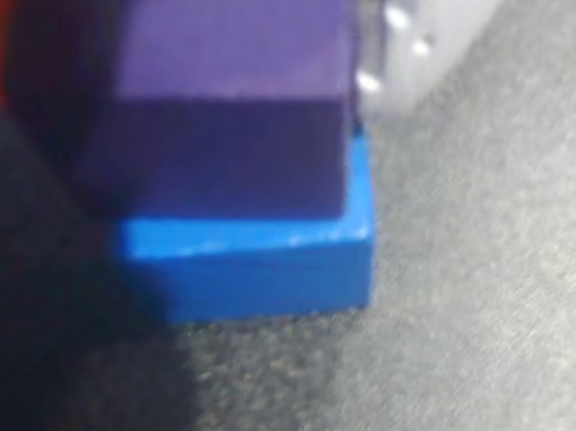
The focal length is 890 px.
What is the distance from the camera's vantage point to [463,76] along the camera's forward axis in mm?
49

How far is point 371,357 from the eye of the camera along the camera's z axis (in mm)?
44

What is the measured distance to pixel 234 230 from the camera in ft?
0.121

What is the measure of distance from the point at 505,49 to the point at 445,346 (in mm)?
17

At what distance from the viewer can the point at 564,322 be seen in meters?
0.043

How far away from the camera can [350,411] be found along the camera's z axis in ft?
0.141

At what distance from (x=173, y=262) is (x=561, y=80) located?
2.4cm

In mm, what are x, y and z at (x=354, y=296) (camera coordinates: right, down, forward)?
(3, 4, 43)

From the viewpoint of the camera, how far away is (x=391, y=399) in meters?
0.043

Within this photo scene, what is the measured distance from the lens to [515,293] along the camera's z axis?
1.74 inches

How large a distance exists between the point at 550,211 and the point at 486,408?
0.036 feet

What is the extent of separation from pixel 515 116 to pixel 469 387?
15 millimetres

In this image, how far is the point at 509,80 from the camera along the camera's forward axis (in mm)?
48

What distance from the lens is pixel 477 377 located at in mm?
43

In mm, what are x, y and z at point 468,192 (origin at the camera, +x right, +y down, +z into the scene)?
(9, -1, 46)

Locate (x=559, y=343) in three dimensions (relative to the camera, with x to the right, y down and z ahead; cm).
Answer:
(1.3, 0.6, 4.3)
